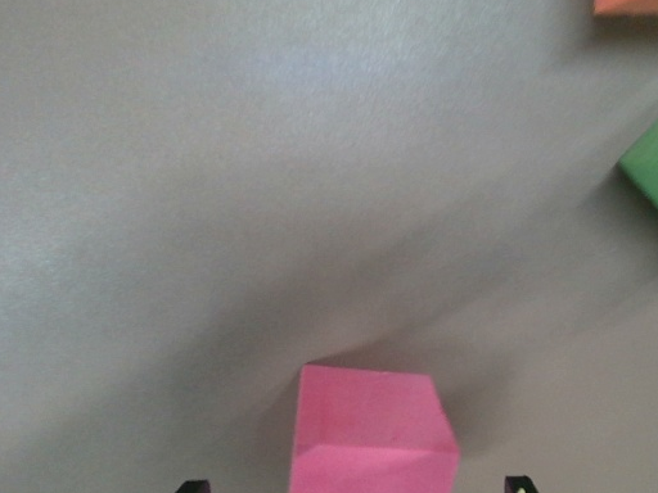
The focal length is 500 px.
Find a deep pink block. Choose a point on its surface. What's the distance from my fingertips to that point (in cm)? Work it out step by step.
Where the fingertips would meet: at (359, 484), depth ~ 16.4 cm
Deep pink block: at (377, 455), depth ~ 17.5 cm
Ahead = object depth - fingertip depth = 17.5 - 16.4 = 1.1 cm
Right of the fingertips ~ 0.5 cm
Down from the fingertips ~ -0.6 cm
Total distance = sqrt(ahead**2 + right**2 + down**2) = sqrt(1.1**2 + 0.5**2 + (-0.6)**2) = 1.3 cm
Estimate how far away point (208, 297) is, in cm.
20.8
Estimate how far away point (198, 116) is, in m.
0.185
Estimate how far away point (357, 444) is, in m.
0.174
